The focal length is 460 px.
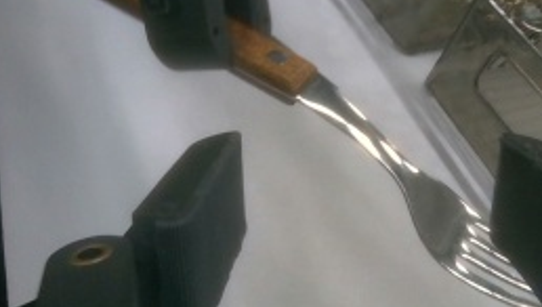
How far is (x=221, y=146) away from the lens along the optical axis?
93mm

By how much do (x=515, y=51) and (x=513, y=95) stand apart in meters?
0.029

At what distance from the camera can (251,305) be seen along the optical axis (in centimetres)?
19.1

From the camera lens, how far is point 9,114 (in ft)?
0.727

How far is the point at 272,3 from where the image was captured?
0.317 meters

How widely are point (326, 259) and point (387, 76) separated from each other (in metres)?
0.142

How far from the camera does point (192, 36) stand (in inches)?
4.99

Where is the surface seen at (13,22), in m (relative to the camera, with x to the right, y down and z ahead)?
(-0.134, -0.070, 0.255)

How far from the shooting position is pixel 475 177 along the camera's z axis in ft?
0.850

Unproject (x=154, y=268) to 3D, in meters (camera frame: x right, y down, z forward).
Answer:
(-0.017, 0.017, 0.070)

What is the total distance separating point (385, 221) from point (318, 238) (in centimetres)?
3.8

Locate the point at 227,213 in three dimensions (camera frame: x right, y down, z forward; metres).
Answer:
(-0.008, 0.011, 0.090)

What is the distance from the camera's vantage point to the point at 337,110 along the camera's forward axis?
0.469 feet

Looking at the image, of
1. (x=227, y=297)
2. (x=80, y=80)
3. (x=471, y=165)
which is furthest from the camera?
(x=471, y=165)

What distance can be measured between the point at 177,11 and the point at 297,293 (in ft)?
0.417

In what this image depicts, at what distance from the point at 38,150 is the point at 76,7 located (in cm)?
10.0

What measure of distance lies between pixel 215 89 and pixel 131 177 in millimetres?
71

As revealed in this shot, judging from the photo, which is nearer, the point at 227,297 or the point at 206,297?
the point at 206,297

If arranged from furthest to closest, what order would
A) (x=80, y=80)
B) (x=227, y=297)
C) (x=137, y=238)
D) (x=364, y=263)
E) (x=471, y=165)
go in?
(x=471, y=165) → (x=80, y=80) → (x=364, y=263) → (x=227, y=297) → (x=137, y=238)

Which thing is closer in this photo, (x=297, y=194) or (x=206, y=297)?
(x=206, y=297)

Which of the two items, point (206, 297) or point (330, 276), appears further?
point (330, 276)

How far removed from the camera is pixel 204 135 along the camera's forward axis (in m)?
0.237

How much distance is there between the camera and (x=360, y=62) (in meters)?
0.300
